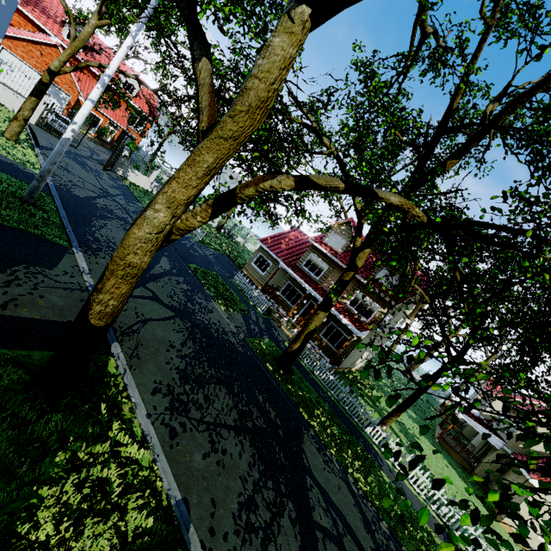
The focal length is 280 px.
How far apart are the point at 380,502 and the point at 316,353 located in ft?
29.3

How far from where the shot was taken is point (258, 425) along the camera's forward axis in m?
8.98

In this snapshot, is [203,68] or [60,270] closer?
[203,68]

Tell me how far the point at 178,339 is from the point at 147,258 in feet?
20.2

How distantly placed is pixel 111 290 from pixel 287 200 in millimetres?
5866

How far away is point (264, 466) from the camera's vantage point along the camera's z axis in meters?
7.67

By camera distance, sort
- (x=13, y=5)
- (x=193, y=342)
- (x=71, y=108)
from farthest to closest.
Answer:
(x=71, y=108) → (x=193, y=342) → (x=13, y=5)

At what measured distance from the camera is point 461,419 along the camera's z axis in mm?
37781

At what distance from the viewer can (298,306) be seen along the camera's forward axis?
21953mm

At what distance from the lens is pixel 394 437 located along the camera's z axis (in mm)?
16156

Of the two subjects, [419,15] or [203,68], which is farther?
[419,15]

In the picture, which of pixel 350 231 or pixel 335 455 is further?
pixel 350 231

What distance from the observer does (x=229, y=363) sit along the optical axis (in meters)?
11.0

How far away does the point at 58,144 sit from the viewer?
393 inches

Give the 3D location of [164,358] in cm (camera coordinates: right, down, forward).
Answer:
(-345, 259, 860)

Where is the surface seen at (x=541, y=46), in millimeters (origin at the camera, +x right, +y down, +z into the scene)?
(6136, -5283, 6344)

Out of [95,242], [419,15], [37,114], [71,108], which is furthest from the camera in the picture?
[71,108]

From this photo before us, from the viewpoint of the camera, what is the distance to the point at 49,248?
9211 millimetres

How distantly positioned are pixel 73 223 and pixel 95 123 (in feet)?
117

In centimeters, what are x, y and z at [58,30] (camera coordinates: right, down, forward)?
(-2192, -2480, 2789)

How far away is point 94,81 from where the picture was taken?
3133 centimetres

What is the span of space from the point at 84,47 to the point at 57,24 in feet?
72.9

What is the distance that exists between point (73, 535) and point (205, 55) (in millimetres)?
7480
